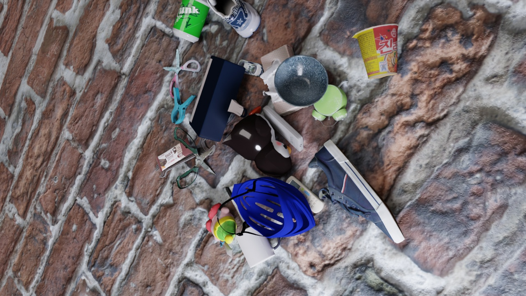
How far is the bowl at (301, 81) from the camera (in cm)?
97.7
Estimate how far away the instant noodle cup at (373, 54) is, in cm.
89.8
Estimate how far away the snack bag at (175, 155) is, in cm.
126.5
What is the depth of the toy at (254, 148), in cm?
103.1
